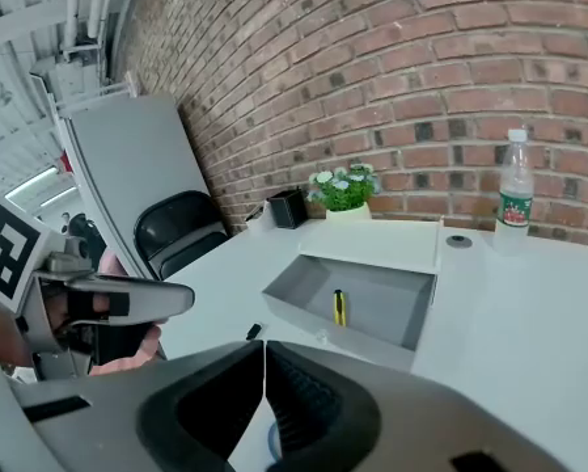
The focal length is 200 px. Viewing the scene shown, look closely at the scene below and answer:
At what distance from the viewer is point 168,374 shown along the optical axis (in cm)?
5.5

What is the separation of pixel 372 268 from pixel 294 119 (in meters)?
0.512

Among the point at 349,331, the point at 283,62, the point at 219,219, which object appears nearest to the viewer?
the point at 349,331

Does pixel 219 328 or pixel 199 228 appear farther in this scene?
pixel 199 228

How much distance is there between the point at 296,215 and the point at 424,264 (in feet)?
1.560

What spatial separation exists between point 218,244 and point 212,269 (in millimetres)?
430

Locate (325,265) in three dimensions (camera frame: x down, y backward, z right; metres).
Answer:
(0.058, -0.392, 0.063)

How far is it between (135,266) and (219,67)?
0.913m

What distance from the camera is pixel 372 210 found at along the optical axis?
579mm

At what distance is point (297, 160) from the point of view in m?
0.656

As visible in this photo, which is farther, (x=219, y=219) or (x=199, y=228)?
(x=219, y=219)

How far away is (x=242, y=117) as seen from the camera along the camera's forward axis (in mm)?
693

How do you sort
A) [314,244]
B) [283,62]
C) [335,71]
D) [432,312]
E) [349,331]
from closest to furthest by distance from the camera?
1. [349,331]
2. [432,312]
3. [314,244]
4. [335,71]
5. [283,62]

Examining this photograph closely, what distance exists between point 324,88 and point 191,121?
78.0cm

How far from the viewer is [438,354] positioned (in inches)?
7.88

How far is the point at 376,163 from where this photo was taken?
0.508 meters

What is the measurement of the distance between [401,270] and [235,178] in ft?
2.739

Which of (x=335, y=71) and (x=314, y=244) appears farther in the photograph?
(x=335, y=71)

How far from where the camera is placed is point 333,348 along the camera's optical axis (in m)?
0.254

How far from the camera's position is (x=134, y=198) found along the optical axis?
2.263 ft

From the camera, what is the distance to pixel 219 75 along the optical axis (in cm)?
64.2

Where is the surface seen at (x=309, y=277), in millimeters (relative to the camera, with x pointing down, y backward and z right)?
(81, -384, 32)

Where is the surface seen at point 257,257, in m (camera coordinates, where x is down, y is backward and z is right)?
(0.063, -0.566, -0.106)
